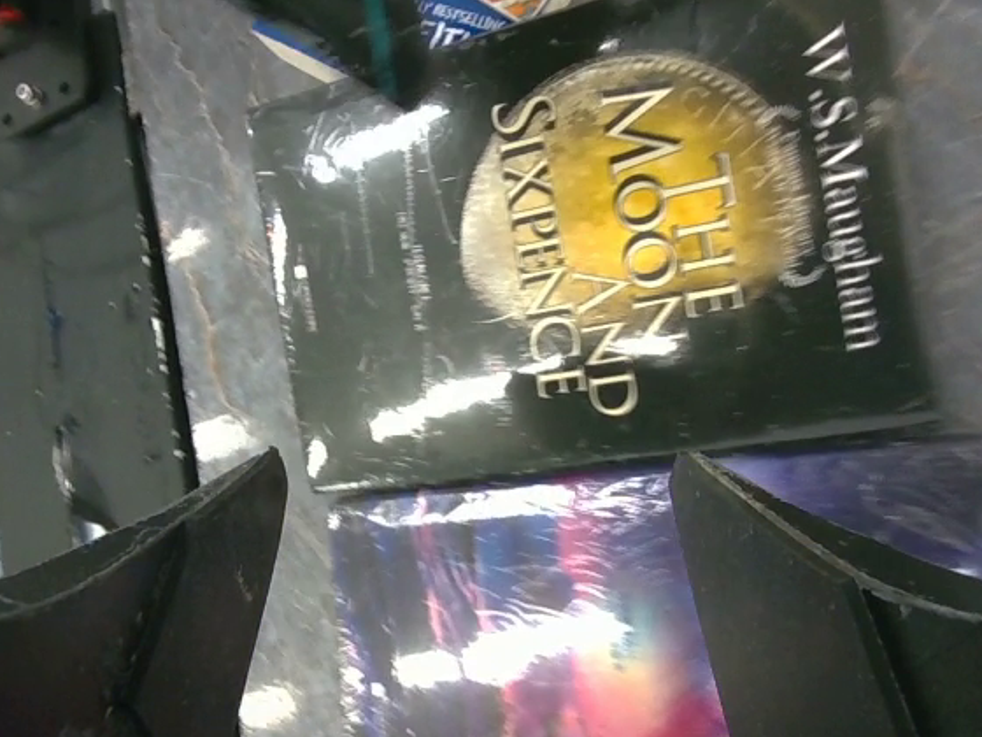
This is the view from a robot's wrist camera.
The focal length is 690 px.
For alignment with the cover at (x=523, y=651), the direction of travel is right.
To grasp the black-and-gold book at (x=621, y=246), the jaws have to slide right.
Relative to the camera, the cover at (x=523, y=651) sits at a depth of 228 millimeters.
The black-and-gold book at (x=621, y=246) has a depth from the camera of 222 millimeters.
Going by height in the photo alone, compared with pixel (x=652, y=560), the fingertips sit higher.
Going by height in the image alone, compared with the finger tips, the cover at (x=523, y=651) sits lower.
